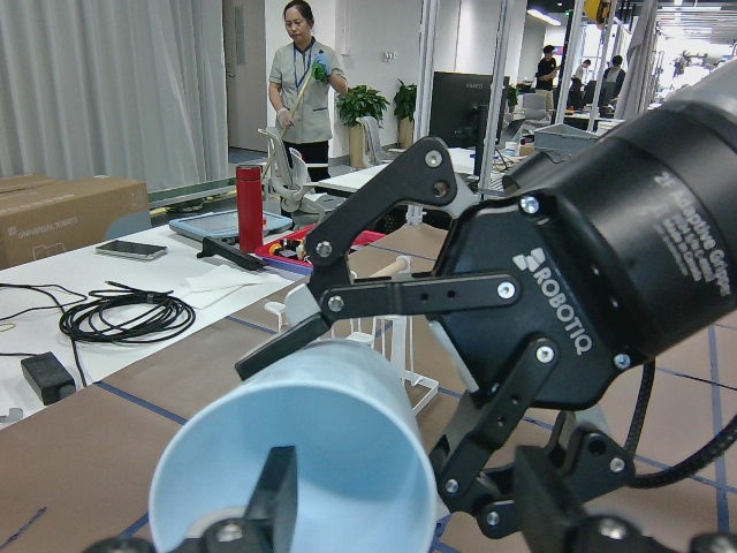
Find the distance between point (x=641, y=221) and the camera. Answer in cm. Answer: 15.8 centimetres
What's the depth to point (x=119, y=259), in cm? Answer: 130.6 centimetres
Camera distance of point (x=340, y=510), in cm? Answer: 19.0 centimetres
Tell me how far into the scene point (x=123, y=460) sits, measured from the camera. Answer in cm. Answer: 56.7 centimetres
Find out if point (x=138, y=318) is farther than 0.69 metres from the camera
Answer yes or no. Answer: Yes
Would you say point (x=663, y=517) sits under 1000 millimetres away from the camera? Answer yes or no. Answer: Yes
